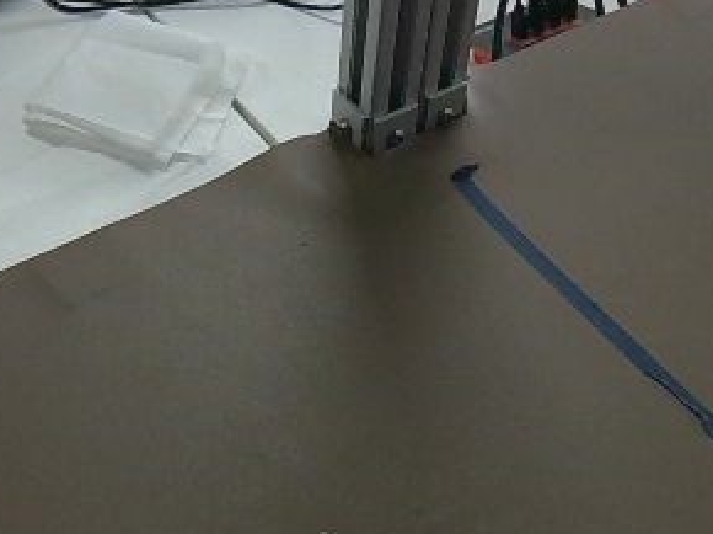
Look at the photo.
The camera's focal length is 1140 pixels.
(1) How far does the spot at pixel 330,483 sit from the spot at pixel 229,387 (cm)?
Solution: 6.3cm
(2) how far between the spot at pixel 293,65 and the spot at pixel 669,65
(in cm)
Solution: 25.9cm
(3) Give me the depth of the spot at pixel 229,387. (in cm)
Solution: 48.6cm
